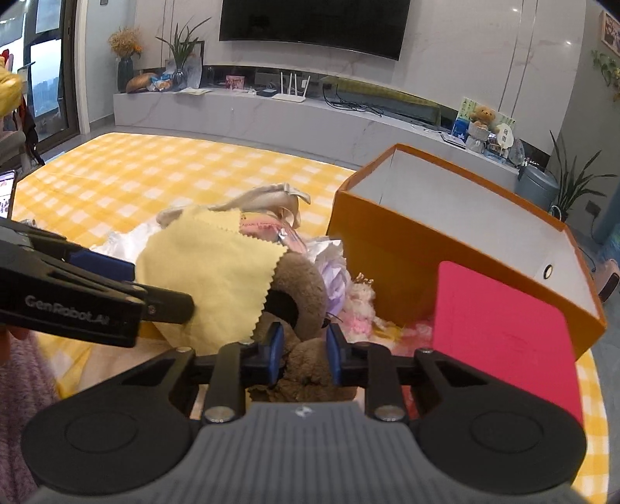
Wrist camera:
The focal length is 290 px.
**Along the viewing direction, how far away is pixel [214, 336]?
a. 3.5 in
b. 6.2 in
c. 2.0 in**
b. 6.2 in

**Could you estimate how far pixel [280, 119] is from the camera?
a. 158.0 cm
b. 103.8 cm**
a. 158.0 cm

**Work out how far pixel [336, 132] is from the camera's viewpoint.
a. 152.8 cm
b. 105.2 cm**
a. 152.8 cm

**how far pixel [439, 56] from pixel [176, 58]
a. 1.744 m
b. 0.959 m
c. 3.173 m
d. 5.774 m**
a. 1.744 m

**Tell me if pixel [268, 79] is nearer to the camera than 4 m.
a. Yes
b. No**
a. Yes

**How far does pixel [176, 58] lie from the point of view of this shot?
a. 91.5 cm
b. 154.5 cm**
b. 154.5 cm

